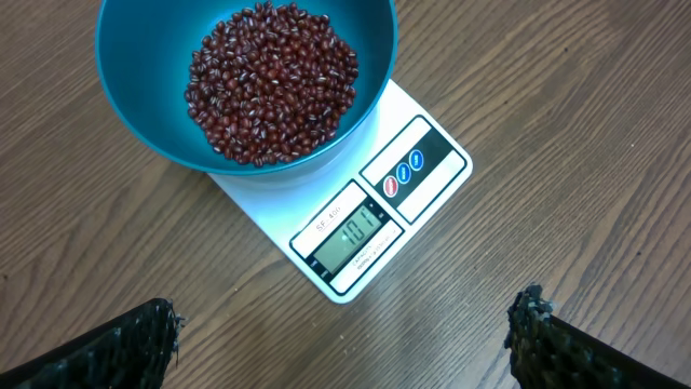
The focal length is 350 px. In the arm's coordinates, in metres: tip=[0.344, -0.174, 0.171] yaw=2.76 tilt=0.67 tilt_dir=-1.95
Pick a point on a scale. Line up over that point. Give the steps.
Scale: at (339, 209)
Where the gripper would land: (344, 289)
Offset right in the image ≈ -0.005 m
Offset up in the image ≈ 0.057 m
Image right, in the arm's axes = (cos(yaw), sin(yaw)) = (cos(2.76), sin(2.76)) = (-0.928, 0.372)
Image up, in the arm's axes = (-sin(yaw), cos(yaw)) = (-0.372, -0.928)
Move = offset right * image right + offset up * image up = -0.005 * (-0.928, 0.372) + 0.057 * (-0.372, -0.928) = (-0.017, -0.055) m
New position = tip + move = (0.344, -0.174) + (-0.017, -0.055) = (0.327, -0.229) m
Length of the move = sqrt((-0.017)^2 + (-0.055)^2) = 0.058 m
Lined up before the move (within 0.02 m)? 0.058 >= 0.02, so no
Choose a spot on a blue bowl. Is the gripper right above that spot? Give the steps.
Blue bowl: at (152, 31)
Where the gripper would land: (344, 289)
Offset right in the image ≈ -0.129 m
Offset up in the image ≈ 0.164 m
Image right, in the arm's axes = (cos(yaw), sin(yaw)) = (cos(2.76), sin(2.76)) = (-0.928, 0.372)
Image up, in the arm's axes = (-sin(yaw), cos(yaw)) = (-0.372, -0.928)
Move = offset right * image right + offset up * image up = -0.129 * (-0.928, 0.372) + 0.164 * (-0.372, -0.928) = (0.059, -0.200) m
New position = tip + move = (0.344, -0.174) + (0.059, -0.200) = (0.403, -0.374) m
Length of the move = sqrt(0.059^2 + (-0.200)^2) = 0.209 m
Lined up (within 0.02 m)? 0.209 >= 0.02, so no
